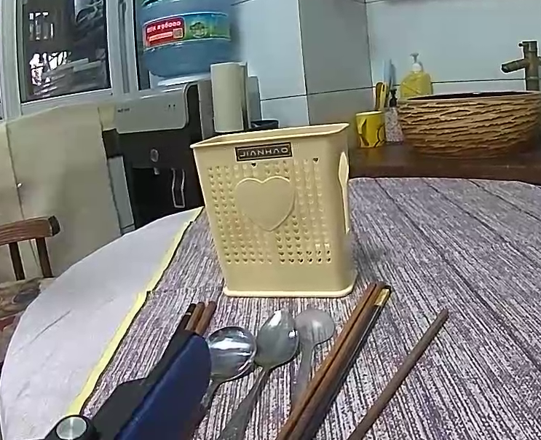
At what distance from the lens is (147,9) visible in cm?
107.6

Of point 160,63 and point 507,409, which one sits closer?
point 507,409

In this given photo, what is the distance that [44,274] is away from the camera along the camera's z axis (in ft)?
3.03

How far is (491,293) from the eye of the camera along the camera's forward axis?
35.9cm

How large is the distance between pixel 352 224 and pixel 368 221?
0.075ft

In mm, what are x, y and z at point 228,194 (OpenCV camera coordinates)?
(-40, -23, 416)

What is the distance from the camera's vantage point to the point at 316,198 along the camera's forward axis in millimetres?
391

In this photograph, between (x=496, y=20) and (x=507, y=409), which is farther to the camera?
(x=496, y=20)

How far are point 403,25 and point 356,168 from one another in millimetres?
602

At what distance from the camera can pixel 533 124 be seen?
2.914 feet

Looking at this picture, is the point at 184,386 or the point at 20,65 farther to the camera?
the point at 20,65

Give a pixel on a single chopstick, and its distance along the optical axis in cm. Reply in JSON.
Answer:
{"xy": [362, 427], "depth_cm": 24.1}

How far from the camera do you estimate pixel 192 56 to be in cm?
111.0

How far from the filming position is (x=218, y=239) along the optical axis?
17.26 inches

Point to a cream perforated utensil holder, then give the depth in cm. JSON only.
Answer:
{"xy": [276, 210], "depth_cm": 40.5}

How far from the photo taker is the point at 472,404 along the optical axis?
235 mm

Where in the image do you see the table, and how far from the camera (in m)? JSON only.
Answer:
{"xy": [534, 316], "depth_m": 0.307}

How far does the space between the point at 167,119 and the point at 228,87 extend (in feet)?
0.58

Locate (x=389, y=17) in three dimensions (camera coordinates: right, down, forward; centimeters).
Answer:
(36.3, -66.6, 132.9)

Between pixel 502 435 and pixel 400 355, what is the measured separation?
4.27 inches
